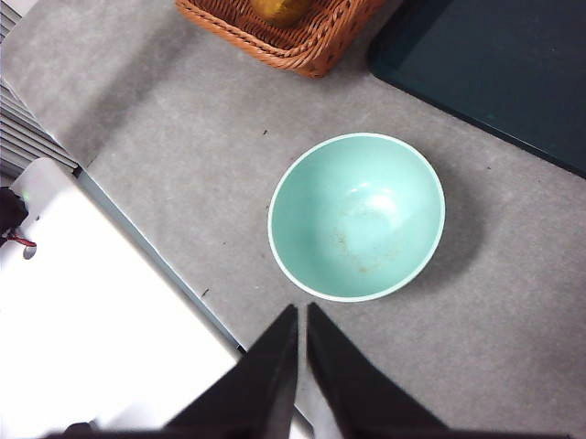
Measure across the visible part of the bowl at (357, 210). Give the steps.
Actual span ≈ 12.4 cm
Edges: (268, 217), (444, 217)
Apparent span = 444 − 268 = 176 px
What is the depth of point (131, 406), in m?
0.346
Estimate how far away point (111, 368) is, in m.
0.366
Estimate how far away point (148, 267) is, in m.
0.389
